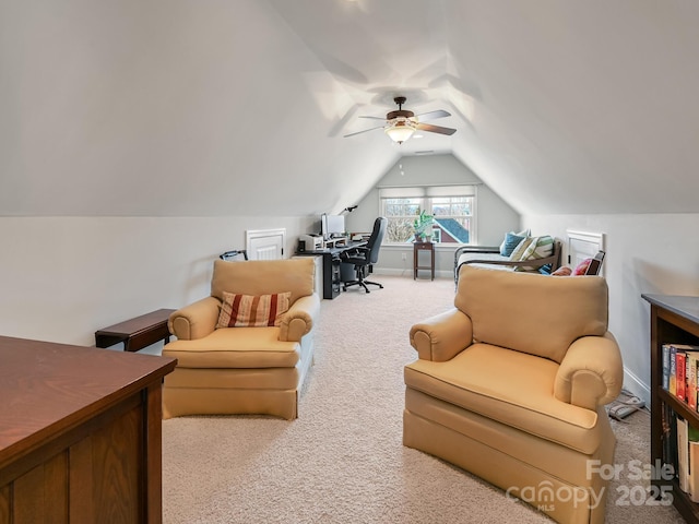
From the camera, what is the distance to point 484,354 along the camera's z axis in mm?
1842

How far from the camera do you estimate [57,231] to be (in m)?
2.00

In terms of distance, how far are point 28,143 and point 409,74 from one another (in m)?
2.78

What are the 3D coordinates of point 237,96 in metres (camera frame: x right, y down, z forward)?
(-0.80, -1.19, 2.51)

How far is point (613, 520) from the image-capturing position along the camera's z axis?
1357mm

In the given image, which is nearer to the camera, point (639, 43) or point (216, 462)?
point (639, 43)

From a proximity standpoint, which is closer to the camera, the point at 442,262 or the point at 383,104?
the point at 383,104

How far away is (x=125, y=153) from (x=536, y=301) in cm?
246

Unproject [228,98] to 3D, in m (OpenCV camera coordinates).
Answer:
(-0.84, -1.14, 2.45)

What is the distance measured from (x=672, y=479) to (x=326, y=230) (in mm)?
4807

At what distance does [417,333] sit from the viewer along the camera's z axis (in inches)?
70.9

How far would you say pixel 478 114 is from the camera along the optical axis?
10.9 feet

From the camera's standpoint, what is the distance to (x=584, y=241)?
131 inches

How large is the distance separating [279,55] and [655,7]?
2189mm

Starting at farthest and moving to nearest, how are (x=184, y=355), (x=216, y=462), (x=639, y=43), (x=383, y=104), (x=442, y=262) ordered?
(x=442, y=262), (x=383, y=104), (x=184, y=355), (x=216, y=462), (x=639, y=43)

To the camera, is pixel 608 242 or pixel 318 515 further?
pixel 608 242

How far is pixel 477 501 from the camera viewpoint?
4.74 ft

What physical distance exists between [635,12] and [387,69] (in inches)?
84.1

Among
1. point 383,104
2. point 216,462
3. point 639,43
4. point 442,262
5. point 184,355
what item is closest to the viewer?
point 639,43

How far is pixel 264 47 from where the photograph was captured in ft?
7.87

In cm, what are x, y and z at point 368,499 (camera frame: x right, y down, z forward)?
(8, 99, 146)

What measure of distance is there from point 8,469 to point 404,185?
23.1ft

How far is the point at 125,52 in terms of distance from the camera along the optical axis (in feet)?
5.40
